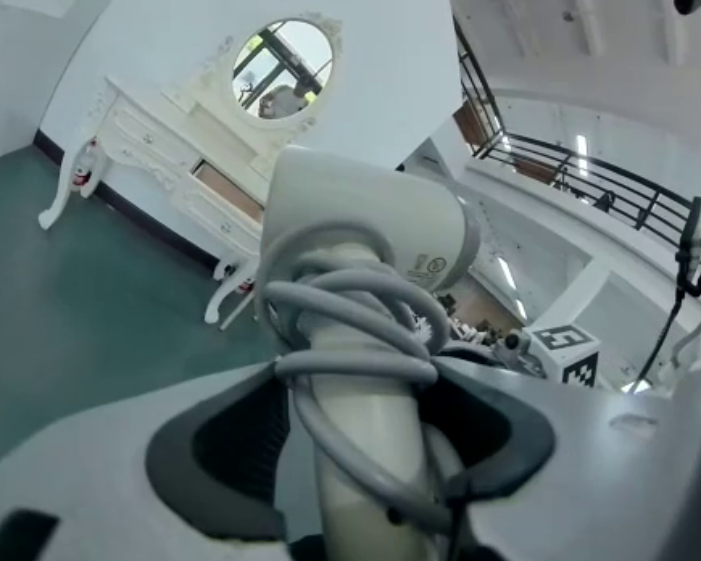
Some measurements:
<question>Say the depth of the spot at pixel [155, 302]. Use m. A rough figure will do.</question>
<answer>approximately 1.03 metres</answer>
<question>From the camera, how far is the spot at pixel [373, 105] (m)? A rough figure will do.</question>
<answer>approximately 1.19 metres</answer>
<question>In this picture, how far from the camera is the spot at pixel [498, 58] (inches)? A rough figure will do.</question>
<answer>approximately 102 inches</answer>
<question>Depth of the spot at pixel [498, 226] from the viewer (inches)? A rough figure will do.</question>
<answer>approximately 150 inches</answer>
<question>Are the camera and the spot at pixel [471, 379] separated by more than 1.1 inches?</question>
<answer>yep</answer>
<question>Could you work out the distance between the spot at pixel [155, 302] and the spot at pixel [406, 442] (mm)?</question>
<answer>approximately 1380 millimetres</answer>
